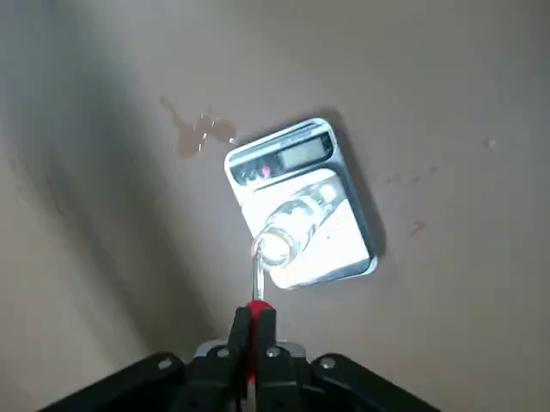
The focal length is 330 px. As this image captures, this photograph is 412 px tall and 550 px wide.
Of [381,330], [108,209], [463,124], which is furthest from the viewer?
[108,209]

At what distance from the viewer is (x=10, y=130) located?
562 mm

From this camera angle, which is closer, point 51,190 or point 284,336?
point 284,336

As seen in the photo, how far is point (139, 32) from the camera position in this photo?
0.432 meters

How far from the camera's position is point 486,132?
34.7cm

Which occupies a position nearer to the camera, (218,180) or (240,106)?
(240,106)

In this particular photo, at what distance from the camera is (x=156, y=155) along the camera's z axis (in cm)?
48.5

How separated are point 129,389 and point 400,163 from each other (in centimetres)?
36.2

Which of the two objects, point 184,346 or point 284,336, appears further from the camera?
point 184,346

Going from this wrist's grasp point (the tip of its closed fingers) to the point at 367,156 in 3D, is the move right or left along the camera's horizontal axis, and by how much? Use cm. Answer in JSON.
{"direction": "right", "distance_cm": 11.7}

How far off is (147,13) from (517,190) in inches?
19.20

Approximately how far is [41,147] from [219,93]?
34.6cm

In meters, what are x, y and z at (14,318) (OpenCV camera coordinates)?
(-0.591, 0.252, 0.745)

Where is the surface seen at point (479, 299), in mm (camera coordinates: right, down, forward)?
(251, 114, 407)

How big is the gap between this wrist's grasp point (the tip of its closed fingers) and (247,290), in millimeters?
367

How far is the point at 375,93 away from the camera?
0.369 m

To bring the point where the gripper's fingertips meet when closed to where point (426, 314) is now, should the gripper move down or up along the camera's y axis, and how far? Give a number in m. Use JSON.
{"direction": "down", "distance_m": 0.087}

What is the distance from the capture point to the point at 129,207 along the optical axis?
0.533 m

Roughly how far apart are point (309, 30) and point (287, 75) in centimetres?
5.3

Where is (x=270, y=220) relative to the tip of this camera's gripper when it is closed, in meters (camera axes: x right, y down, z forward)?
(0.002, -0.041, 0.190)

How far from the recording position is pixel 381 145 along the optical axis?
38.5 cm

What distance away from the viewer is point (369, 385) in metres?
0.090

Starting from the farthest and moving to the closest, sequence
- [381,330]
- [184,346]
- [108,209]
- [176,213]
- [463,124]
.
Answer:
1. [184,346]
2. [108,209]
3. [176,213]
4. [381,330]
5. [463,124]

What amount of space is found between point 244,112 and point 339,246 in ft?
0.677

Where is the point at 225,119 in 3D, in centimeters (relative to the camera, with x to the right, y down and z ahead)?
(-6.6, -11.5, 43.4)

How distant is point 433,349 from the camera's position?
17.66 inches

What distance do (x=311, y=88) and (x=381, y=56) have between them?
82 mm
